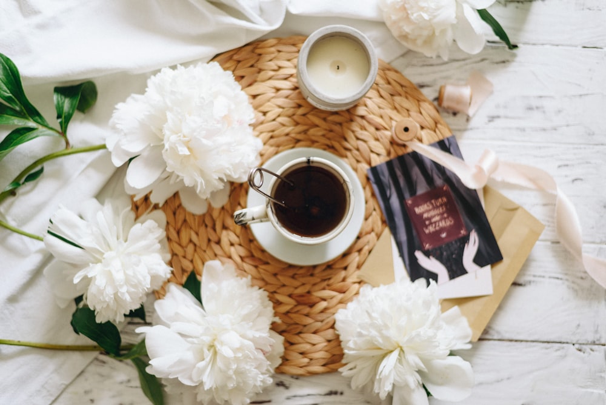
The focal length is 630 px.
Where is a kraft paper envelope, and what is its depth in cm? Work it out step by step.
Position in the image: (503, 272)
Edge pixels: (362, 279), (538, 237)
Apparent size = √((538 − 362)² + (279 − 237)²) = 181 px
True size ≈ 21.3 cm
Distance from the camera = focal length × true size / apparent size = 630 × 21.3 / 181 = 74.1 cm
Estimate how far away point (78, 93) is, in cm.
72.4
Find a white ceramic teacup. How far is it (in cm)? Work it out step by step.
Position in the image: (302, 200)
Edge pixels: (234, 212), (353, 199)
Apparent size = √((353 − 234)² + (212 − 199)²) = 120 px
True size ≈ 12.9 cm
Distance from the camera = focal length × true size / apparent size = 630 × 12.9 / 120 = 67.7 cm
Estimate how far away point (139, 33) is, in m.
0.740
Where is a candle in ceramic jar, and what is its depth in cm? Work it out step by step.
Position in the image: (336, 67)
Edge pixels: (319, 108), (353, 28)
Apparent size = √((353 − 319)² + (108 − 28)²) = 87 px
True size ≈ 9.8 cm
Distance from the camera = focal length × true size / apparent size = 630 × 9.8 / 87 = 71.0 cm
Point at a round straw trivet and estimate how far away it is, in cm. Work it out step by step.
Position in the image: (283, 133)
Edge pixels: (276, 371), (303, 36)
Apparent size = √((303 − 276)² + (371 − 36)²) = 336 px
True size ≈ 38.6 cm
Distance from the camera = focal length × true size / apparent size = 630 × 38.6 / 336 = 72.4 cm
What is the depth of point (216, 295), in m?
0.663
